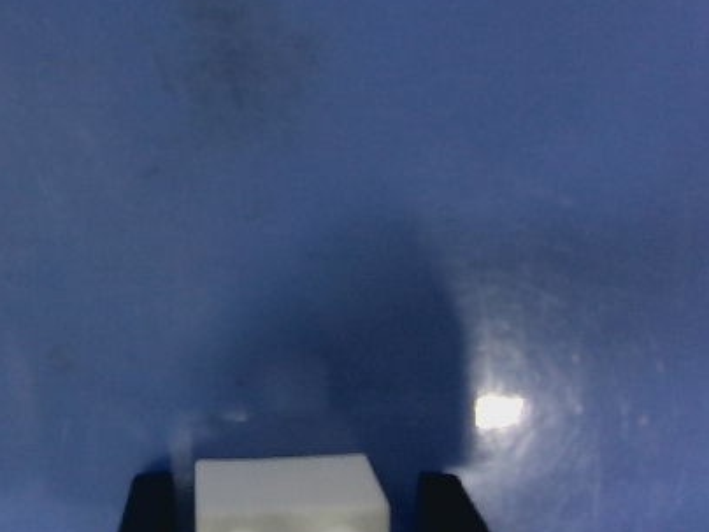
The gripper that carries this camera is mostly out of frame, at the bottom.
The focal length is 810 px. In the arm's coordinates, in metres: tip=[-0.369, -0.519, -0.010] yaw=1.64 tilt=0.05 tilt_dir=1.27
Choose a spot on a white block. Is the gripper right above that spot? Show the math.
White block: at (292, 494)
Where the gripper would land: (302, 513)
Offset right in the image ~ -0.004 m
Offset up in the image ~ 0.013 m
Image right, in the arm's axes = (cos(yaw), sin(yaw)) = (cos(1.64), sin(1.64)) = (-0.069, 0.998)
Image up, in the arm's axes = (-sin(yaw), cos(yaw)) = (-0.998, -0.069)
Move = offset right * image right + offset up * image up = -0.004 * (-0.069, 0.998) + 0.013 * (-0.998, -0.069) = (-0.013, -0.005) m
New position = tip + move = (-0.369, -0.519) + (-0.013, -0.005) = (-0.382, -0.524) m
Length of the move = sqrt((-0.013)**2 + (-0.005)**2) = 0.014 m
Lined up (within 0.02 m)? 0.014 < 0.02, so yes
